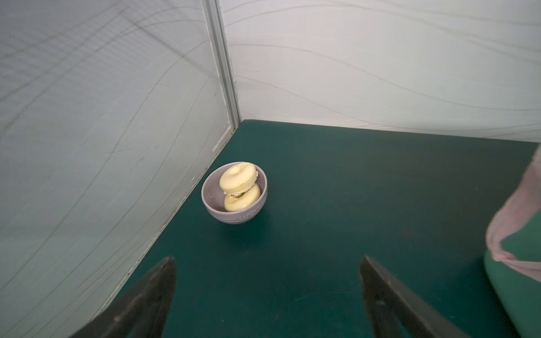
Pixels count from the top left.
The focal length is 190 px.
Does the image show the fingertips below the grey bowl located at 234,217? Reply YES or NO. YES.
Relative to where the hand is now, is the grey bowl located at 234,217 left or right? Left, judging by the image.
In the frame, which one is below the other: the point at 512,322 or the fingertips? The point at 512,322 appears below the fingertips in the frame.
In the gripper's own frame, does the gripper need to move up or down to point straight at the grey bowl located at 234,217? You'd move down.
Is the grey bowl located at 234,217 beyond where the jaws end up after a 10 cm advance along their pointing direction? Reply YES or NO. YES
